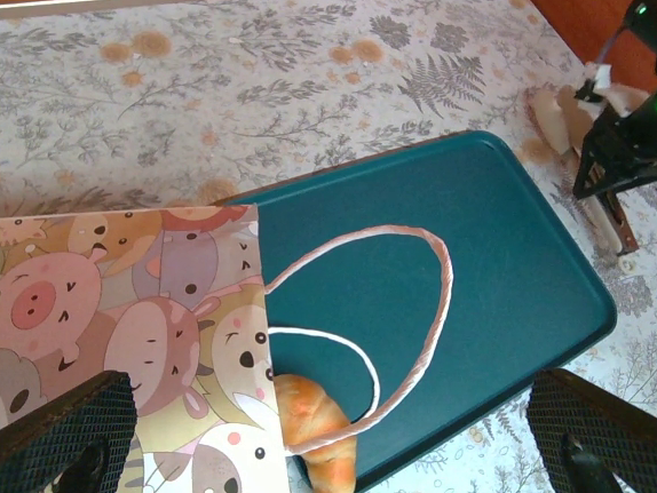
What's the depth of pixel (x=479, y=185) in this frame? ~51.1 centimetres
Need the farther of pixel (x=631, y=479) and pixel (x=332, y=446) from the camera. pixel (x=332, y=446)
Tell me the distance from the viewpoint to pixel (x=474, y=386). ~41.0 centimetres
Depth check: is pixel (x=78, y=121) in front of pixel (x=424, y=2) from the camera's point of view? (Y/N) Y
